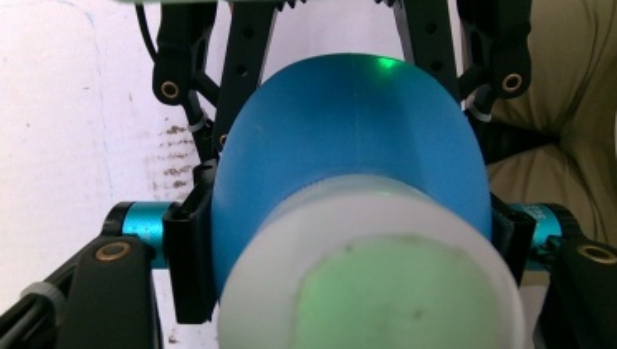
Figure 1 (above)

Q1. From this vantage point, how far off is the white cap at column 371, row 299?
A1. It's 5.6 cm away.

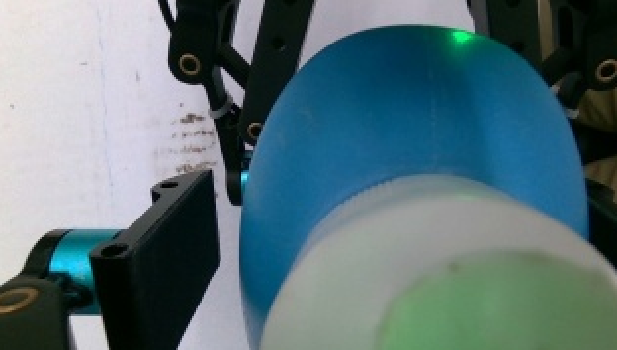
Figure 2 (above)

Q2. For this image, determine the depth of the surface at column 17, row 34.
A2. About 31.6 cm.

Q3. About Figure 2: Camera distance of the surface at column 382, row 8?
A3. 29.0 cm from the camera.

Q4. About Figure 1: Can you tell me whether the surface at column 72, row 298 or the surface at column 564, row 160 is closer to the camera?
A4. The surface at column 72, row 298 is nearer the lens.

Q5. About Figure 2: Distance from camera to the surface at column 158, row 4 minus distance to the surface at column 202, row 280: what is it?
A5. Around 18.1 cm deeper.

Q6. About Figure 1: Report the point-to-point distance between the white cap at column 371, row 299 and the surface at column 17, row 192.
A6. Around 36.1 cm.

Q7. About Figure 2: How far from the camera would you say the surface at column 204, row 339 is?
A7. The surface at column 204, row 339 sits about 31.0 cm away.

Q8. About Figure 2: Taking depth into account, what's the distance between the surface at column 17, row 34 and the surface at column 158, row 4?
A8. Just about 11.5 cm.

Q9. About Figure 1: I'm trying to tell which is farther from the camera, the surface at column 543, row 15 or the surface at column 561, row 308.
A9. The surface at column 543, row 15 sits farther back.

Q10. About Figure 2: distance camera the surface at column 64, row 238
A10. Close to 8.7 cm.

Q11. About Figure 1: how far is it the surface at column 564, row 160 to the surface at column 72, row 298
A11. They're about 51.4 cm apart.

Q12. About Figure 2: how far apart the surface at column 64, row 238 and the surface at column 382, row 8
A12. They're about 25.8 cm apart.

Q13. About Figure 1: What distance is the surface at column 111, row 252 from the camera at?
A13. 7.2 cm.

